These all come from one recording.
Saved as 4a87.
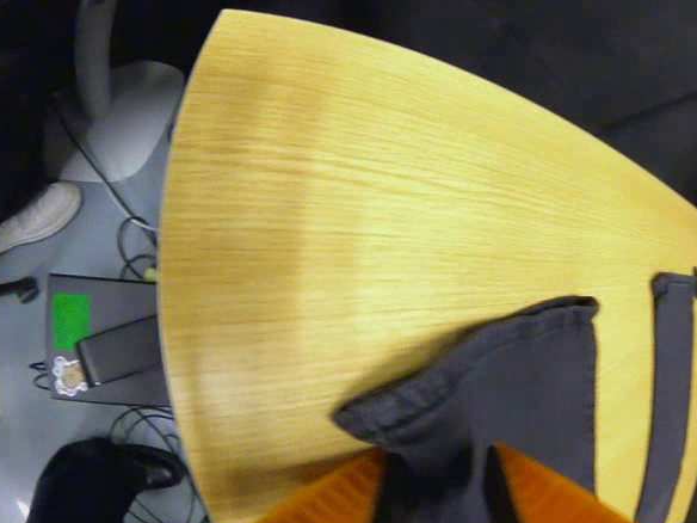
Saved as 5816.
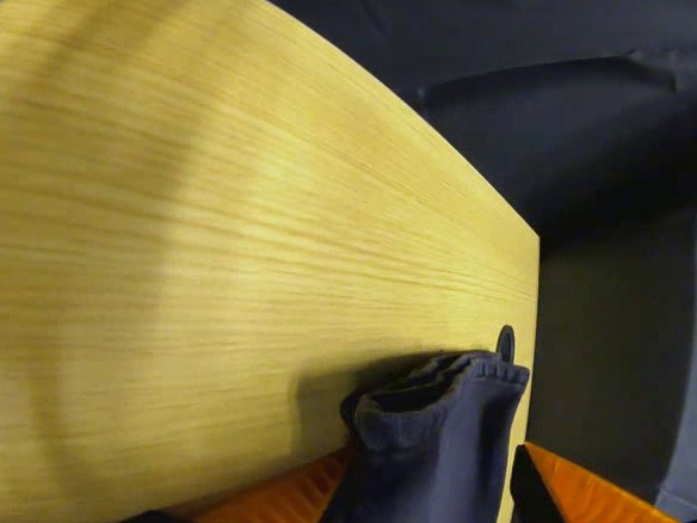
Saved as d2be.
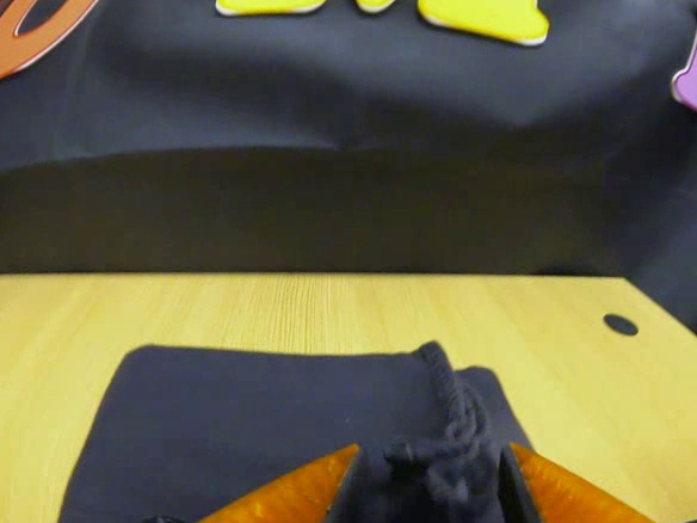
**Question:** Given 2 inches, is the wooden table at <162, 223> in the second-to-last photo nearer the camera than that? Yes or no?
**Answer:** no

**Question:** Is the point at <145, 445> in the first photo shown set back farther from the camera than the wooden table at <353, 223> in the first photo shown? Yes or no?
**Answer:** yes

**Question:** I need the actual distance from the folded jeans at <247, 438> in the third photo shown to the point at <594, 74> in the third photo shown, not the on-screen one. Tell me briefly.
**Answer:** About 20.1 inches.

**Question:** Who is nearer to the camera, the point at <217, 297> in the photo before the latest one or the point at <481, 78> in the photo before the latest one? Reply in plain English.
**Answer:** The point at <217, 297> in the photo before the latest one, I think.

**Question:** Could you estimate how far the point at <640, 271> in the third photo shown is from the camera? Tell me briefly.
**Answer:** Depth: 18.9 inches.

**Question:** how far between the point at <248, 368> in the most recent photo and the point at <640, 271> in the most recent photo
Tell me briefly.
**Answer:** Close to 22.9 inches.

